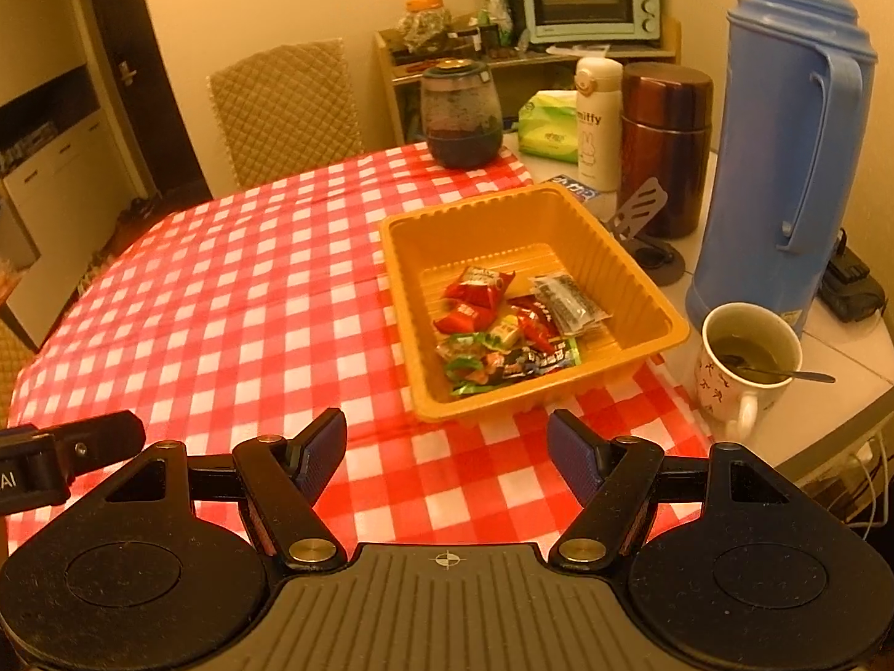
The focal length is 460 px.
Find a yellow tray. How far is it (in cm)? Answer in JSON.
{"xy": [534, 229], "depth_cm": 52.2}
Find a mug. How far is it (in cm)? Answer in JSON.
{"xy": [730, 399], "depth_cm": 28.5}
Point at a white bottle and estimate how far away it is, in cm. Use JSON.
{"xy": [596, 77], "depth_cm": 50.4}
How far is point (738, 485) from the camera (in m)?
0.074
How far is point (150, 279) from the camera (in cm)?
61.8
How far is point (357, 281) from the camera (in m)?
0.523
